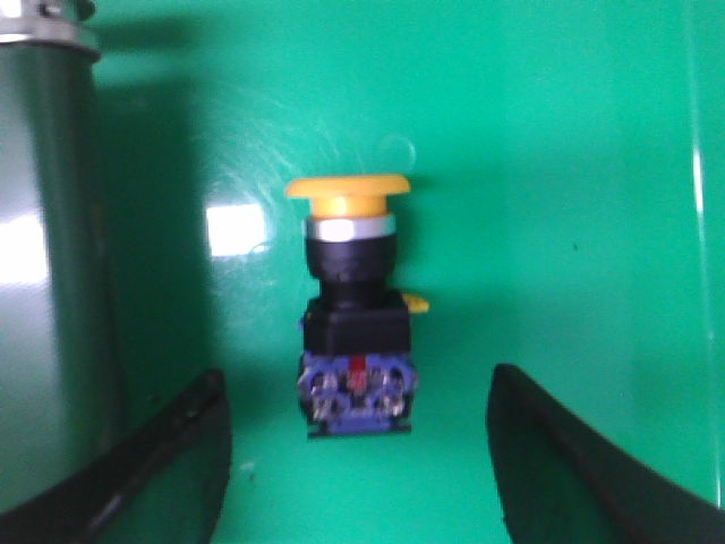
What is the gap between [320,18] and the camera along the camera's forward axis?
0.193 meters

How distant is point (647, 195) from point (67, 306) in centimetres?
19.4

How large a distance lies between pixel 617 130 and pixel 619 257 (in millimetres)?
47

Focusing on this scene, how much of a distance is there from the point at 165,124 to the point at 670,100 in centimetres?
17.8

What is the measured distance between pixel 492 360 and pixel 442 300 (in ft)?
0.096

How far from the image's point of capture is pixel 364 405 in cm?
17.2

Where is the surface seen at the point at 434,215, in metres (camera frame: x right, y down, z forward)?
(0.027, -0.015, 0.201)

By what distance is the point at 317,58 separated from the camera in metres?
0.194

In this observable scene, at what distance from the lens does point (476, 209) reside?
202mm

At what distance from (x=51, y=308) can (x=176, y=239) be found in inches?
2.56

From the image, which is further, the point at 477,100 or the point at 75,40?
the point at 477,100

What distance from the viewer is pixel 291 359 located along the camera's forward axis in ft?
0.657

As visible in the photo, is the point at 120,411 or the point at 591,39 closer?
the point at 120,411

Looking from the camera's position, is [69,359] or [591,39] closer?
[69,359]

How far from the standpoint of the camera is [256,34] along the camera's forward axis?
191 mm

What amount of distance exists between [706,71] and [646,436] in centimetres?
13.4

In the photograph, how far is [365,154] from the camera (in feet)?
0.647

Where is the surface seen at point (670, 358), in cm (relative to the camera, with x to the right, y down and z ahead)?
(11.7, 3.7, 21.2)

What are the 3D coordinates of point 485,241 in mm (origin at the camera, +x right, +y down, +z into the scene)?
(46, -6, 203)

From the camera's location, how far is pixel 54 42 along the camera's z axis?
0.129 meters

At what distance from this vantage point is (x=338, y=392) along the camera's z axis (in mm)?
171
